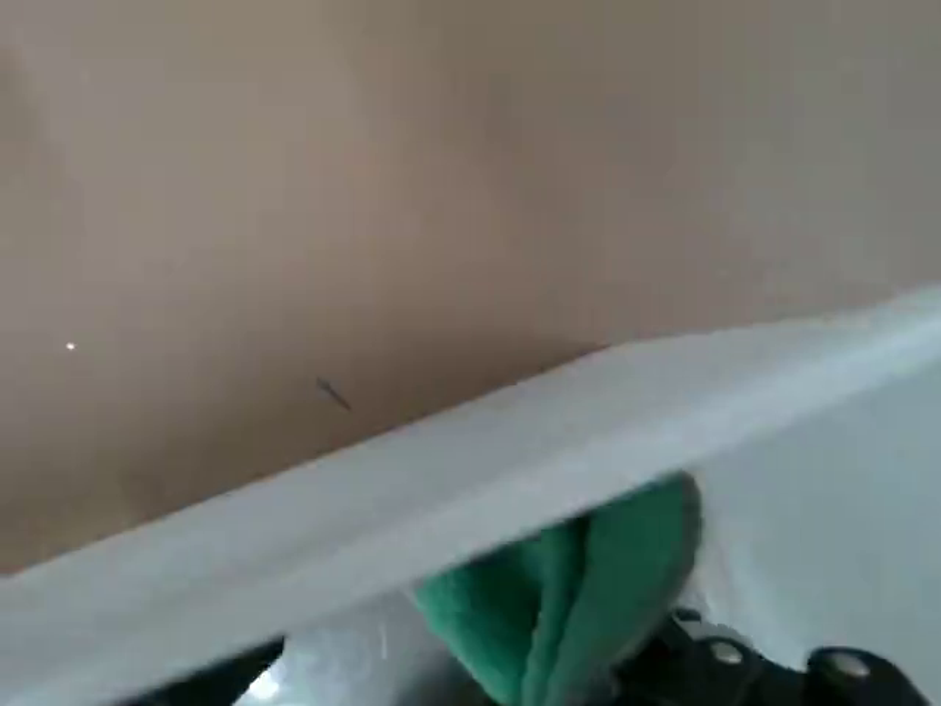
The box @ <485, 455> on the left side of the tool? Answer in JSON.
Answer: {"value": false}
